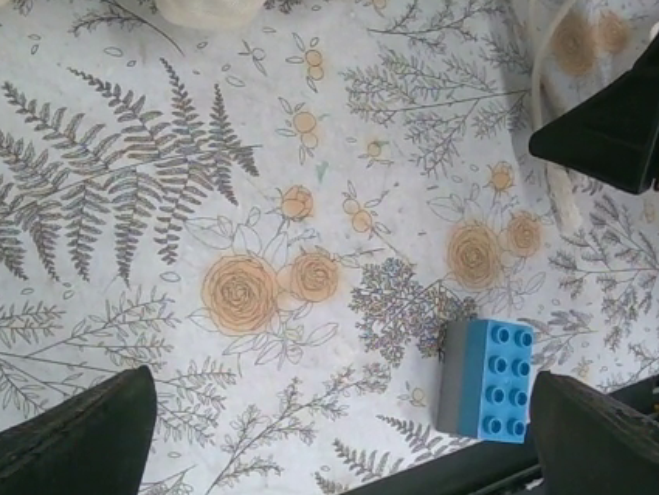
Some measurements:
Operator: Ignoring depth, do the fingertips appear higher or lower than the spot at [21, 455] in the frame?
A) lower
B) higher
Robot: B) higher
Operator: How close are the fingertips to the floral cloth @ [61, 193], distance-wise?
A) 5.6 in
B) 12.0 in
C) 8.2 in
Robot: C) 8.2 in
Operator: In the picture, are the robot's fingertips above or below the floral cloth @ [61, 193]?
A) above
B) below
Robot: B) below
